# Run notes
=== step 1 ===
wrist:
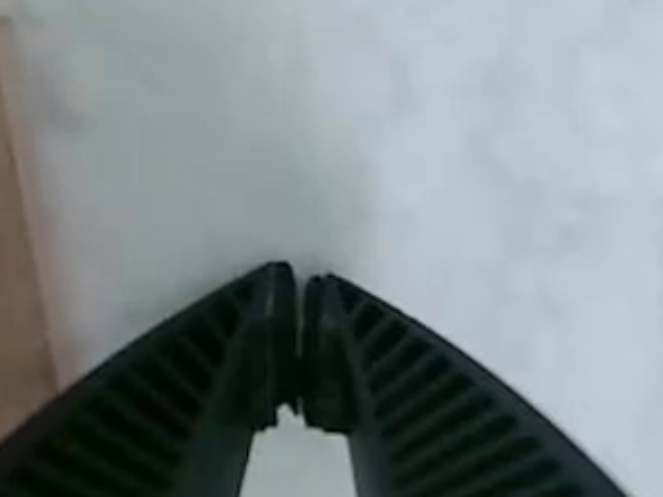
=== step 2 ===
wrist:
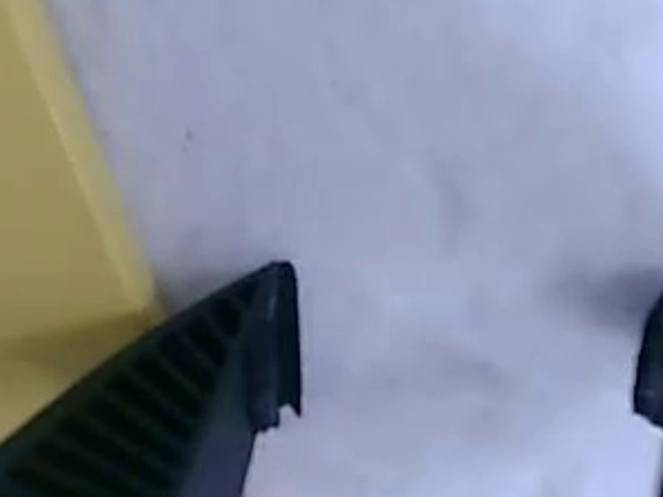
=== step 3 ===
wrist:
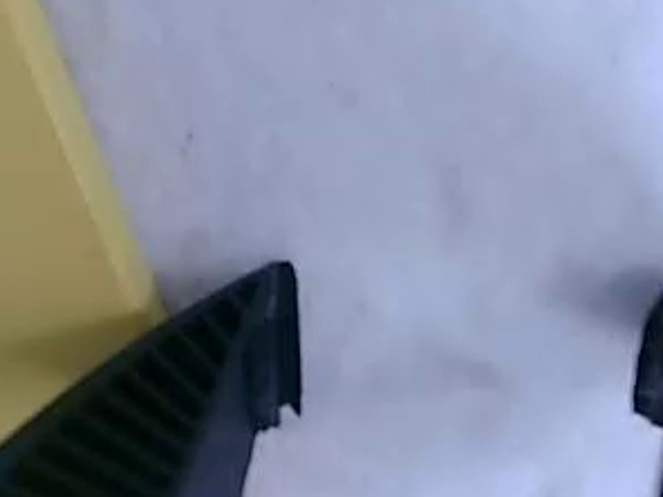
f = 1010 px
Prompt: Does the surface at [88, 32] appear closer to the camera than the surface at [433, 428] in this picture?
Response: Yes.

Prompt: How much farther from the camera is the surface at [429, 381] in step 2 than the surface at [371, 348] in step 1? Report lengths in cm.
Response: 2.1 cm.

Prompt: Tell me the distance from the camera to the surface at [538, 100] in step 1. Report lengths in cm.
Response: 11.3 cm.

